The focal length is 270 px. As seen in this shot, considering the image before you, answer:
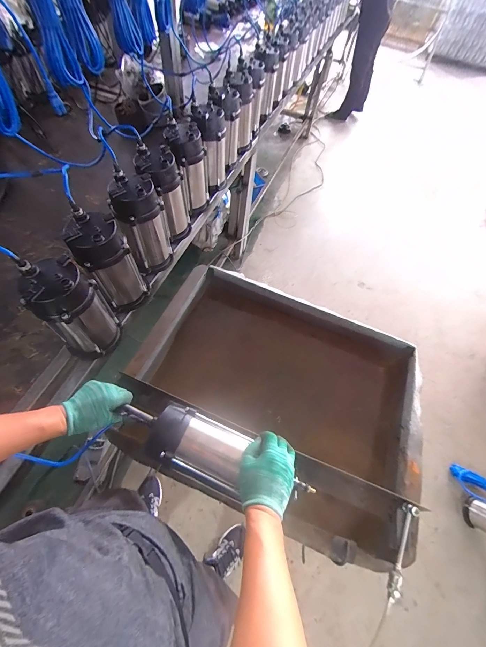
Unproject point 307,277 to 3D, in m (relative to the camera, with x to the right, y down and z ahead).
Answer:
(0.441, -0.317, 1.867)

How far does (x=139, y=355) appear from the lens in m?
0.726

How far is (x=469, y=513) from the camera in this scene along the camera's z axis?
122.3 cm

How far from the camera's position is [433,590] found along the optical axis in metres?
1.138

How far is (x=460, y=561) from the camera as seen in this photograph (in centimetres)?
117.4

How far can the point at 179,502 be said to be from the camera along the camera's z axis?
1.204m

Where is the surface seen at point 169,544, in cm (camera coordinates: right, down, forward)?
(-11.8, 35.5, 44.0)

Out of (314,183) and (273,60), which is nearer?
(273,60)

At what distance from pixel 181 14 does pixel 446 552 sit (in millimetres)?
2668

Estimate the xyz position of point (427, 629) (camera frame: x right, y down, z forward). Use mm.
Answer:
(710, 1176, 1053)

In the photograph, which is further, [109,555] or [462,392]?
[462,392]

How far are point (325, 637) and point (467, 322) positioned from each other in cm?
181.6

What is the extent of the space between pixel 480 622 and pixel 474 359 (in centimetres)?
120.3

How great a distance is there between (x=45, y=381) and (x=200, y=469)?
45.9 centimetres

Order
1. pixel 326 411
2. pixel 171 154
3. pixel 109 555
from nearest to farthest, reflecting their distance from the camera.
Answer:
pixel 109 555
pixel 171 154
pixel 326 411

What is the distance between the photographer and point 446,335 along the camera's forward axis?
1729mm

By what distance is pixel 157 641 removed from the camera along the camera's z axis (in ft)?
0.870

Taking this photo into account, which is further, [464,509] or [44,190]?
[464,509]

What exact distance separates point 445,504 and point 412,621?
0.481 meters

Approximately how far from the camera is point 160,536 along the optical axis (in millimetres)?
437

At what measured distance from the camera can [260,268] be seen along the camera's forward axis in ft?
6.175

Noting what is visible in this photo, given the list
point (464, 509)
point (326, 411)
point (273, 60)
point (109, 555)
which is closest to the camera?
point (109, 555)

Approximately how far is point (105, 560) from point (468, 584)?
5.195 ft
